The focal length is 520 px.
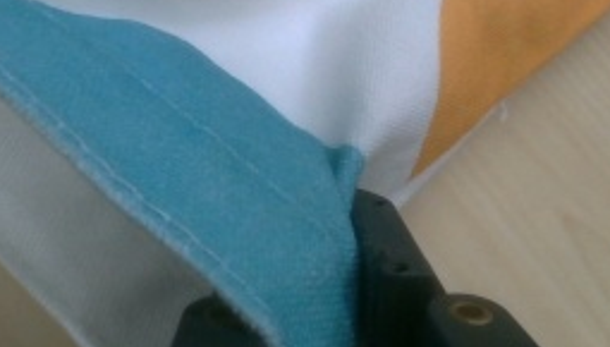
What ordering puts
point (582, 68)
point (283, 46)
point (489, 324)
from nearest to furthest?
1. point (489, 324)
2. point (283, 46)
3. point (582, 68)

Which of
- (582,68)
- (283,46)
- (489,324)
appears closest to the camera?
(489,324)

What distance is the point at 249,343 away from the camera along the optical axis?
0.214 feet

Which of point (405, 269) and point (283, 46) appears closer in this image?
point (405, 269)

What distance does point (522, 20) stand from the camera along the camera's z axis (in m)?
0.19

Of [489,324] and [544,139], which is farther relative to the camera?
[544,139]

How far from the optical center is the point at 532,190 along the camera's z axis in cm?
18.6

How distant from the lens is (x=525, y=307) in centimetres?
16.6

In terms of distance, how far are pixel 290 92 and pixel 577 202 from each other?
0.386 feet

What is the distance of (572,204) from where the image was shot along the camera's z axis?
0.19 meters

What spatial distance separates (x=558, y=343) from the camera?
16.7 cm

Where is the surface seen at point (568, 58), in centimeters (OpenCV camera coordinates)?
(10.7, -4.7, 22.1)

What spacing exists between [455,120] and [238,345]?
0.12m

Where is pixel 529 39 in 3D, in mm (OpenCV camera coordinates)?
(80, -48, 194)

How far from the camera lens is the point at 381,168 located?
14.5 centimetres

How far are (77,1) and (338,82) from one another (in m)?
0.07

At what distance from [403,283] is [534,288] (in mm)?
114

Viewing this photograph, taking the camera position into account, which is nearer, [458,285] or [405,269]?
[405,269]

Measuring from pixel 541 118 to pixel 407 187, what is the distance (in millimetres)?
75

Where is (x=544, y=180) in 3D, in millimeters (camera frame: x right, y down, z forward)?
(84, 3, 190)

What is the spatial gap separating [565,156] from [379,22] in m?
0.09

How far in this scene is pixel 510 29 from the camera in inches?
7.35

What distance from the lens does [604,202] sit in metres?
0.20
